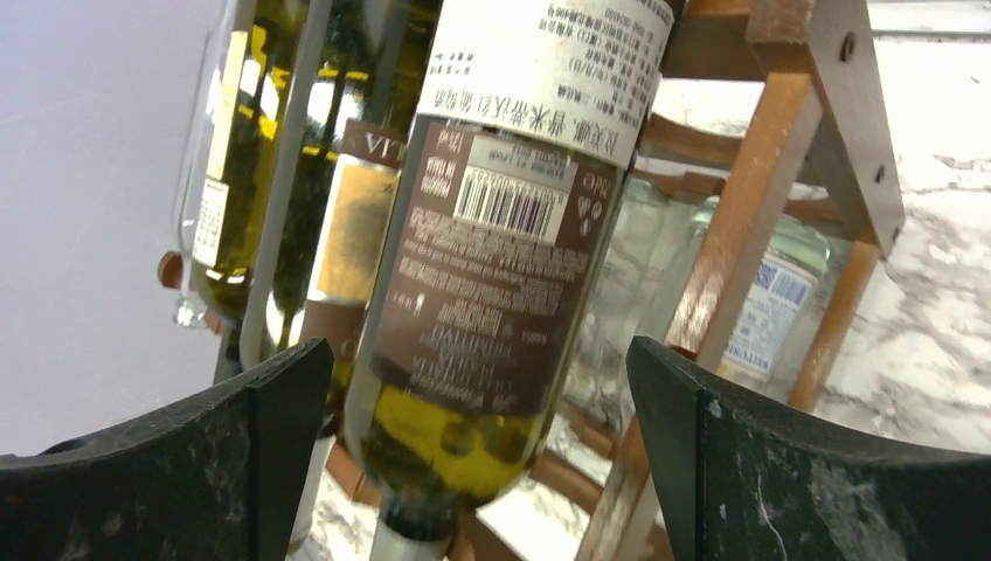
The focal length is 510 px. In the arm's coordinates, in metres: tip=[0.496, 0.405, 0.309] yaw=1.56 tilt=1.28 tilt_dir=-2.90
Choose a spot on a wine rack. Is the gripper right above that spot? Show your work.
Wine rack: pixel (785, 43)
Going straight down, the gripper lands at: (480, 348)
Error right in the picture ≈ 0.090 m
Error up in the picture ≈ 0.069 m
Picture right, in the arm's axes = (cos(yaw), sin(yaw)) = (cos(1.56), sin(1.56)) = (0.011, 1.000)
Picture up, in the arm's axes = (-sin(yaw), cos(yaw)) = (-1.000, 0.011)
Move = error right × picture right + error up × picture up = 0.090 × (0.011, 1.000) + 0.069 × (-1.000, 0.011) = (-0.068, 0.091) m
New position = tip + move = (0.496, 0.405) + (-0.068, 0.091) = (0.428, 0.496) m
Distance to move = √((-0.068)² + 0.091²) = 0.114 m
Lined up (within 0.02 m)? 0.114 ≥ 0.02, so no
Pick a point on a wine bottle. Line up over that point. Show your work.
Wine bottle: pixel (541, 76)
Going straight down, the gripper lands at: (480, 348)
Error right in the picture ≈ 0.040 m
Error up in the picture ≈ 0.061 m
Picture right, in the arm's axes = (cos(yaw), sin(yaw)) = (cos(1.56), sin(1.56)) = (0.011, 1.000)
Picture up, in the arm's axes = (-sin(yaw), cos(yaw)) = (-1.000, 0.011)
Move = error right × picture right + error up × picture up = 0.040 × (0.011, 1.000) + 0.061 × (-1.000, 0.011) = (-0.061, 0.041) m
New position = tip + move = (0.496, 0.405) + (-0.061, 0.041) = (0.435, 0.446) m
Distance to move = √((-0.061)² + 0.041²) = 0.073 m
Lined up before the move (within 0.02 m)? 0.073 ≥ 0.02, so no
